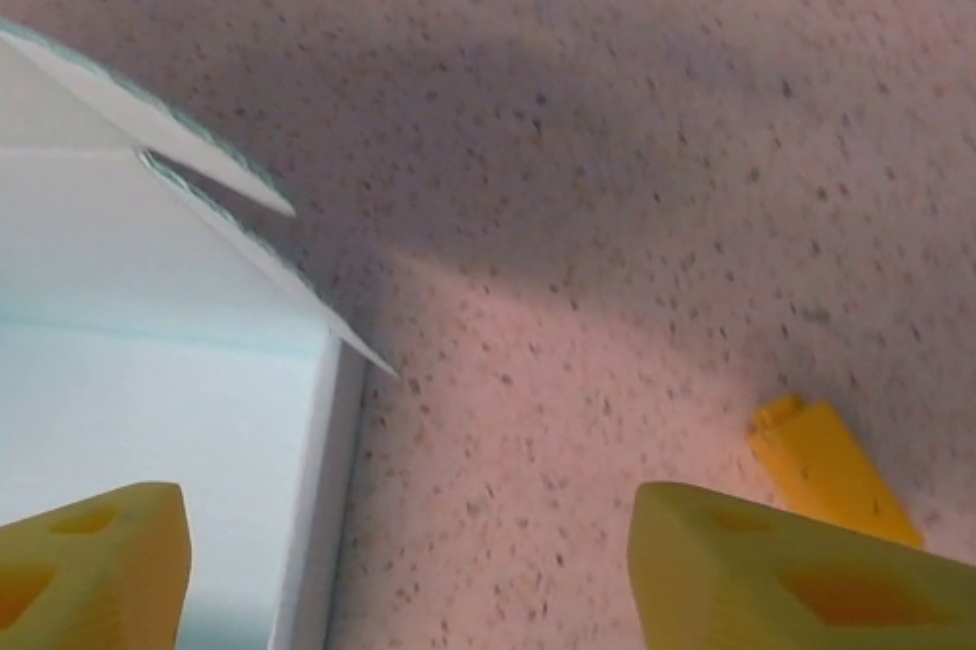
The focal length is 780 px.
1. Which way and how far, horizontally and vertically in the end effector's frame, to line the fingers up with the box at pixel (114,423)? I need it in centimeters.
Move the gripper 9.6 cm left and 10.1 cm down.
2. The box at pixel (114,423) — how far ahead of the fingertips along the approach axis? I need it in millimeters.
I'd say 136 mm.
